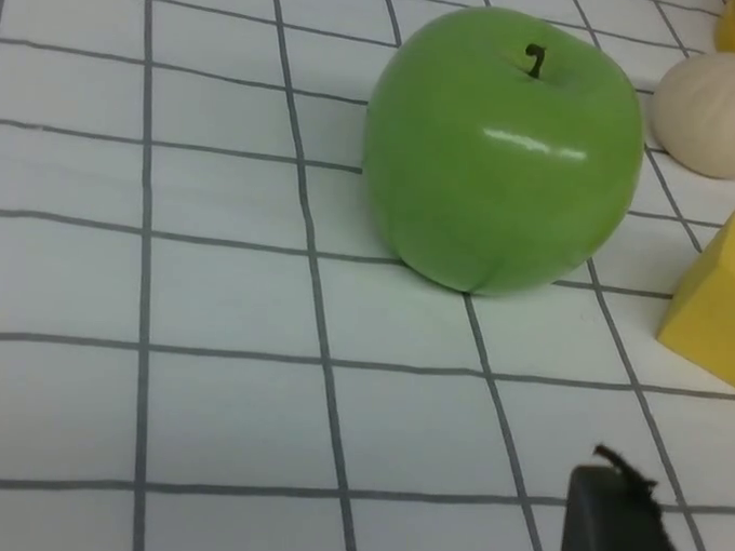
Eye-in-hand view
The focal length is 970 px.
Nudging the green apple so it sits nearer the image's vertical centre line means moving it which way, right or left? left
For a grab at the centre of this view, which way should the robot correct to get the green apple, left or right? right
